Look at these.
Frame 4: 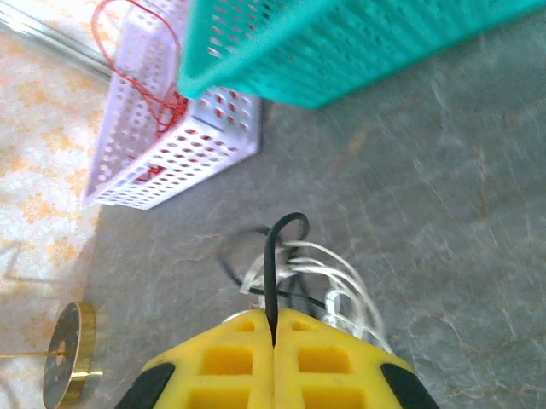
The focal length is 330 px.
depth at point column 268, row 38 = 16.3 cm
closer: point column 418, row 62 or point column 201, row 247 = point column 418, row 62
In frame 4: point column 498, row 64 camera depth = 18.4 cm
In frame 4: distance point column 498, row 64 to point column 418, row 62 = 5.0 cm
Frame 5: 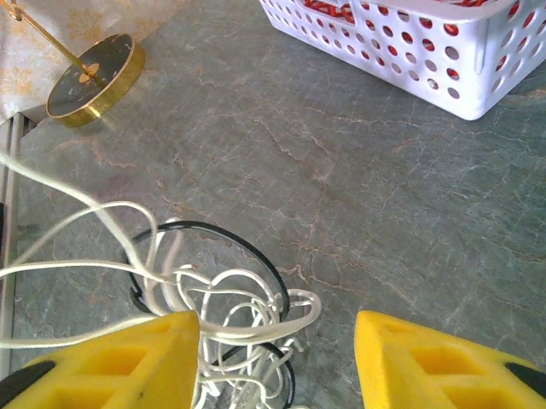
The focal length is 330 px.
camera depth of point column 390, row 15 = 18.2 cm
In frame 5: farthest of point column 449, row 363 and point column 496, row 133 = point column 496, row 133
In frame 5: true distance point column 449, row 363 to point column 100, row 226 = 31.6 cm
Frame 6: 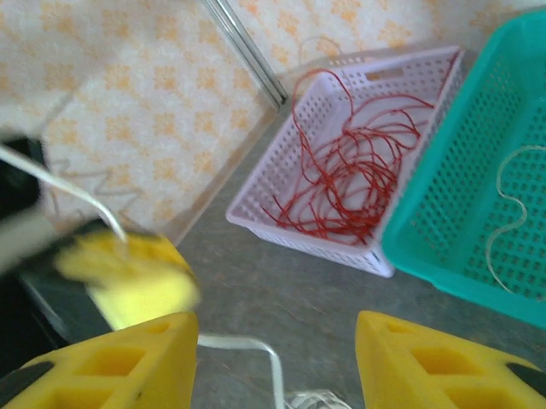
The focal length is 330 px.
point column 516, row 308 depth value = 22.6 cm
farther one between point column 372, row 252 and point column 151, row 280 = point column 372, row 252
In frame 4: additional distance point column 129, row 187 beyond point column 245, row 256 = 8.7 cm
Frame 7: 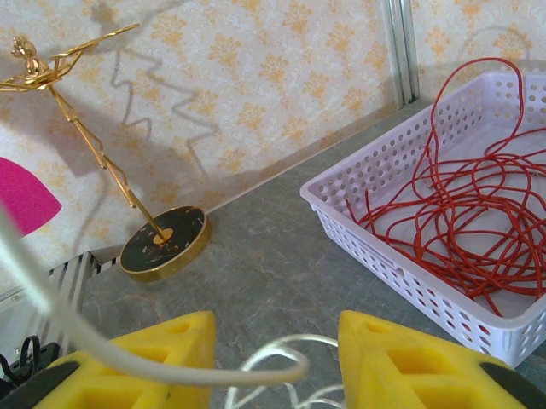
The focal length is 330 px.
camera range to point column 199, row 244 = 50.5 cm
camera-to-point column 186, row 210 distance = 58.3 cm
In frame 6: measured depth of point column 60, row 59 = 56.9 cm
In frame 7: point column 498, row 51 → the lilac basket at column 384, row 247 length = 42.3 cm
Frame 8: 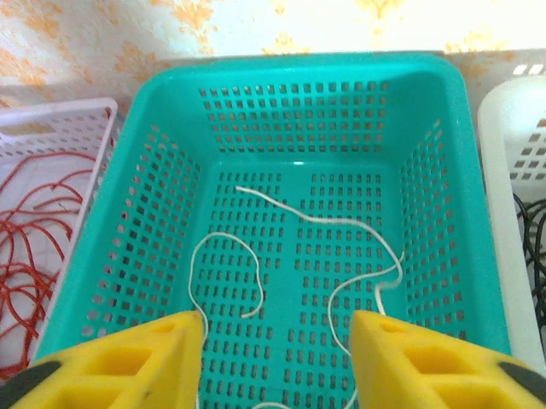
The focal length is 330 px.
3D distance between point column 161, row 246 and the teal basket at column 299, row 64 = 19.4 cm
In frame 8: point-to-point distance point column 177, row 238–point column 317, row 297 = 13.9 cm
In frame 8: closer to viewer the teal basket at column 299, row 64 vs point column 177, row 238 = the teal basket at column 299, row 64
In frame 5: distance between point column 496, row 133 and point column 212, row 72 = 27.5 cm
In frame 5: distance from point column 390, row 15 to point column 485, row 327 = 16.7 cm
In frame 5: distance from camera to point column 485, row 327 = 15.5 cm
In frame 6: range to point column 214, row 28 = 72.5 cm
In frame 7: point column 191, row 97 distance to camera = 58.3 cm
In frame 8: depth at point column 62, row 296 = 21.5 cm
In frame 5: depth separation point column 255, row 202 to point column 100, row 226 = 6.5 cm
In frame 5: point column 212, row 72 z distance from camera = 35.8 cm
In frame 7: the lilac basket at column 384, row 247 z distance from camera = 28.1 cm
